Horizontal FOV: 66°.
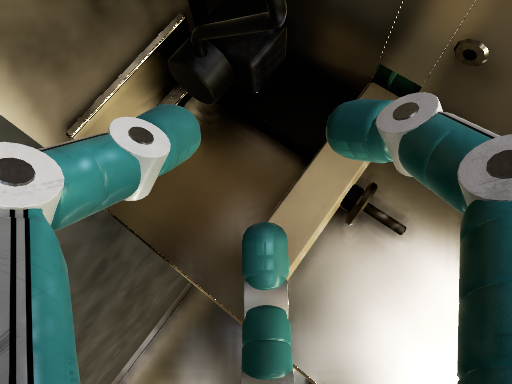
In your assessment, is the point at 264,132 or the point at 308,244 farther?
the point at 264,132

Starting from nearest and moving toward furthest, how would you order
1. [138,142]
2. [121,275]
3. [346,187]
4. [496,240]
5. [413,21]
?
[496,240], [138,142], [413,21], [346,187], [121,275]

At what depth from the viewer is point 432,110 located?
9.6 cm

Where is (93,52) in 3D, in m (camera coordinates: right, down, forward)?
(-0.084, -0.072, 0.201)

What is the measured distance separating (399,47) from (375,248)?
11.1 centimetres

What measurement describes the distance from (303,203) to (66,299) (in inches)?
5.81

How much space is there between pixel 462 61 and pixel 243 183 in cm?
13.4

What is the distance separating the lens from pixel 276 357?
0.428 feet

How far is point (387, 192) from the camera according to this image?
9.47 inches

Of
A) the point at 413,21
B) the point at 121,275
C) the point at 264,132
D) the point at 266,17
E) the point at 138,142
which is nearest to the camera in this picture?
the point at 138,142

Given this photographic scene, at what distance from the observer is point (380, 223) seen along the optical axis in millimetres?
235

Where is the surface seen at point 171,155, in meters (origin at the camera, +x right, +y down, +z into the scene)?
(-0.023, -0.010, 0.109)

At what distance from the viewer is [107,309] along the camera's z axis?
42.3 cm

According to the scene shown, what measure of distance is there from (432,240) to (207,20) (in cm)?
18.4

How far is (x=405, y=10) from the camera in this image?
17.3cm

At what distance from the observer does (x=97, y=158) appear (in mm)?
87

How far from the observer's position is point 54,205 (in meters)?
0.076

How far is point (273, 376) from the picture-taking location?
0.418ft

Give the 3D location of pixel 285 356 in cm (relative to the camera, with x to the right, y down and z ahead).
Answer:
(1.0, 5.6, 13.2)

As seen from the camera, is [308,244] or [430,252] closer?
[308,244]

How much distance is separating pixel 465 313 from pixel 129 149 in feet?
0.254
